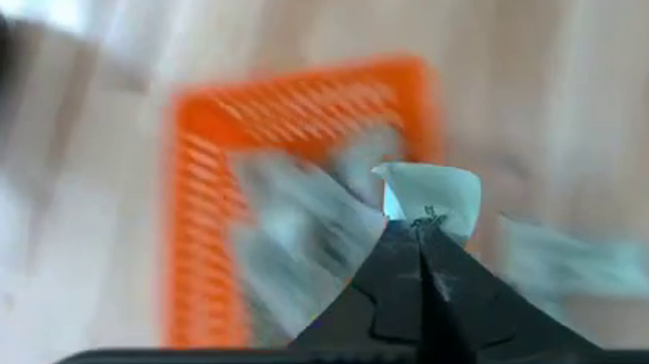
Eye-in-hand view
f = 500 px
**Range to the point at [117, 84] in millimetres?**
300

**What's the range from the camera to the point at [467, 129] in millimetres?**
233

**I'd like the distance from the camera to the point at [499, 8]. I need it in millimetres.**
238

**Taking 500 mm as the threshold, is the point at [383, 77] beyond it from the camera? Yes or no?**
No

**For this image, is the point at [337, 80] less than 300 mm away from the camera? Yes or no?**
Yes

**Tell me how far it is between the point at [467, 129] and the point at [383, 77]. I need it in millimetres.**
52

**I need to know if the point at [372, 144] is closer than 100 mm to the camera. Yes or no?**
No

